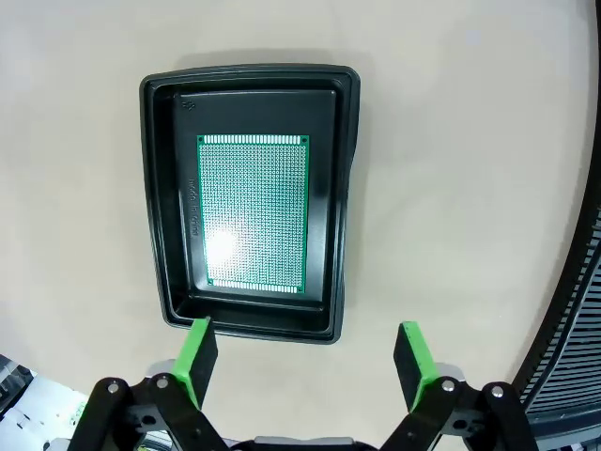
How far back from the lens is the tray at pixel [331, 236]? Measure in metres.
Answer:
0.231 m
Is the surface at [417, 31] less than 0.1 m out from the lens?
Answer:
no
How far does the camera sit from the surface at [202, 123]? Measure in metres.
Answer:
0.222 m
distance from camera to the surface at [307, 174]? Measure in metres.
Answer:
0.227 m
How far into the scene is the surface at [547, 121], counting from the camera? Measure in metres.
Answer:
0.190 m
How much is the distance from the surface at [427, 81] to the tray at pixel [331, 236]? Measure in metres.
Answer:
0.125 m
depth check: the surface at [228, 128] vs the surface at [93, 368], which is farther
Answer:
the surface at [93, 368]
The surface at [427, 81]: more than 0.1 m from the lens or not?
Answer:
yes
